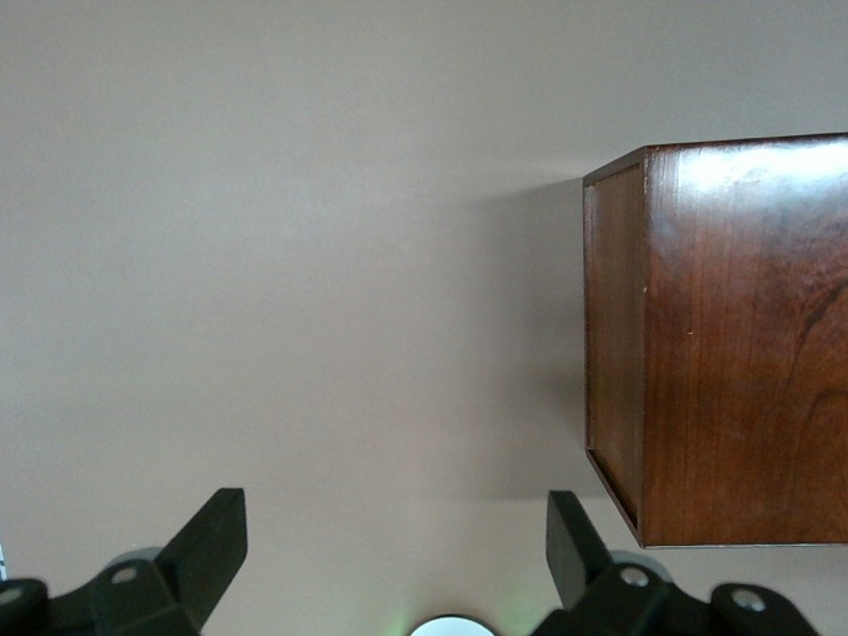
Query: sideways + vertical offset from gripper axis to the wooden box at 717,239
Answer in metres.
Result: The in-plane displacement from the gripper axis to the wooden box at 717,239 amounts to 0.240 metres to the right and 0.108 metres up.
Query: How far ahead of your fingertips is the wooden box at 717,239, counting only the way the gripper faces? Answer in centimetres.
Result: In the gripper's forward direction, the gap from the tips to the wooden box at 717,239 measures 25.3 centimetres.
